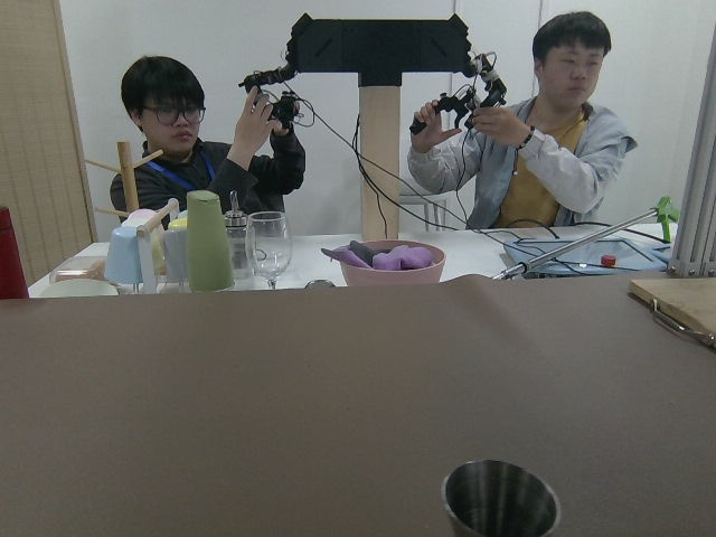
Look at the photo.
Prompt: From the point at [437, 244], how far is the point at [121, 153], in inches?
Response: 30.4 inches

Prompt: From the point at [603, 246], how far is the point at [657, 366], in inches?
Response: 28.3 inches

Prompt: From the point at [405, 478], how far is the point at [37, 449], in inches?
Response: 12.0 inches

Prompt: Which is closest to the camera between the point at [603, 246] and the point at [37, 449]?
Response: the point at [37, 449]

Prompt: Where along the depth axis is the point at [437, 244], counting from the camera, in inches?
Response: 53.5 inches

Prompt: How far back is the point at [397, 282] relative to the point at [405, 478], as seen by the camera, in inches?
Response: 18.4 inches

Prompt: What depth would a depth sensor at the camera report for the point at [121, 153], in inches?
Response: 41.9 inches

